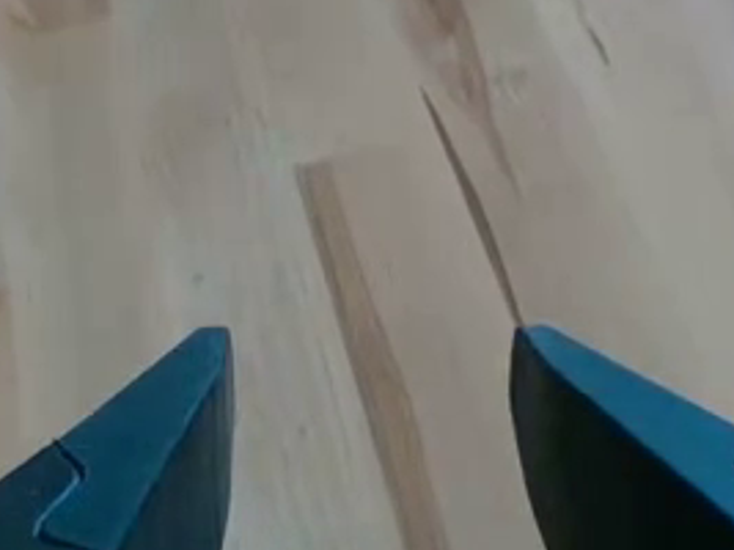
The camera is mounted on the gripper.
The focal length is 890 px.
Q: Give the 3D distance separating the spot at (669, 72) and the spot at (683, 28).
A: About 1.8 centimetres.
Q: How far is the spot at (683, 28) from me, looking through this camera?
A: About 27.0 centimetres.
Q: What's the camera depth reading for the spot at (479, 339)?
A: About 23.0 centimetres.
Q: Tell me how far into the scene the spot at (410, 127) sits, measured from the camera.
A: About 26.0 centimetres.
